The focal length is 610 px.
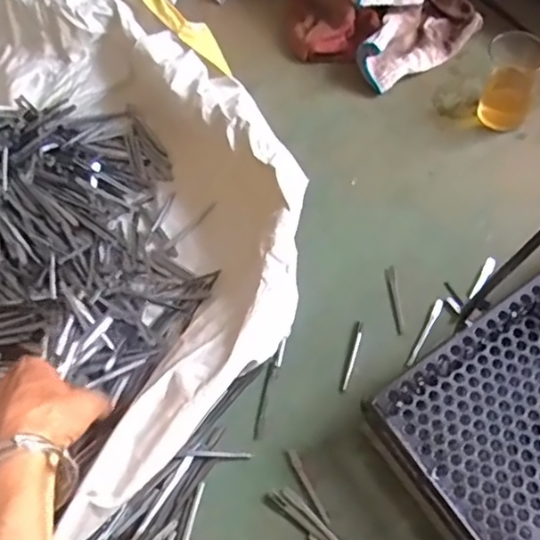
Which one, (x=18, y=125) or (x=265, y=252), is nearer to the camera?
(x=265, y=252)

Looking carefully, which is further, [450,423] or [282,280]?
[282,280]

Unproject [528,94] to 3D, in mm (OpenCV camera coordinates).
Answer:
(271, -184, 617)

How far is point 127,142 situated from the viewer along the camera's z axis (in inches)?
26.22

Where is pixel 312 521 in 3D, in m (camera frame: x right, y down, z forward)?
(0.032, 0.189, 0.459)

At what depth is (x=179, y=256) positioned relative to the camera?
23.65 inches

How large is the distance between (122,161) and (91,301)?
0.542 feet

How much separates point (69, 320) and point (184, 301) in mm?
96

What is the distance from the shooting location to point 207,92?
0.60m

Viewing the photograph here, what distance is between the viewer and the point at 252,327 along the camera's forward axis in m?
0.47

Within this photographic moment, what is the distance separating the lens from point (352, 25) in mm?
690

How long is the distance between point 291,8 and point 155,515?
56.4 cm

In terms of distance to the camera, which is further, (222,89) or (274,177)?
(222,89)

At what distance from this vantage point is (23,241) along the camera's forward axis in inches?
23.90

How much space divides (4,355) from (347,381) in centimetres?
29.9

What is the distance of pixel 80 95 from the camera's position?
26.69 inches

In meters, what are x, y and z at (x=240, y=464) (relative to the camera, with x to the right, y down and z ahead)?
(-0.022, 0.154, 0.490)

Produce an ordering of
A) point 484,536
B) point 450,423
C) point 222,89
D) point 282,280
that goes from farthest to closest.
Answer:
point 222,89
point 282,280
point 450,423
point 484,536

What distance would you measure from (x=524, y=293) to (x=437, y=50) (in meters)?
0.35

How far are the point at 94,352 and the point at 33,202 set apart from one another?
175mm

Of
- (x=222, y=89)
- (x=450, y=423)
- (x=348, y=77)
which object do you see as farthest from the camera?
(x=348, y=77)

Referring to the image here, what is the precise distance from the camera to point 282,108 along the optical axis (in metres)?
0.68

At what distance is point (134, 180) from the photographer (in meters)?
0.65
